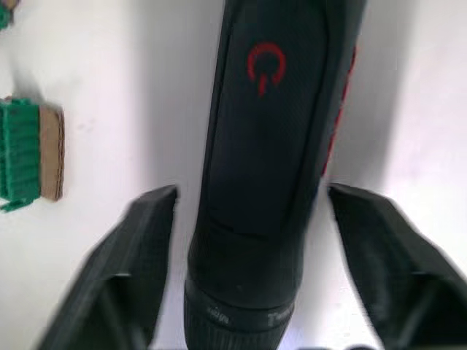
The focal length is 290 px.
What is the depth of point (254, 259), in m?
0.089
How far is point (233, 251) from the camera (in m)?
0.090
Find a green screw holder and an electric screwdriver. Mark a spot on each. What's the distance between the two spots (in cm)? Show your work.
Green screw holder: pixel (20, 144), depth ≈ 14.5 cm
Electric screwdriver: pixel (286, 52), depth ≈ 7.2 cm
Gap in the image plane ≈ 12.5 cm
Depth gap = 14.5 − 7.2 = 7.3 cm
Total distance = √(gap in the image plane² + depth gap²) = √(12.5² + 7.3²) = 14.5 cm
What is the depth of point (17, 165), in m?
0.147
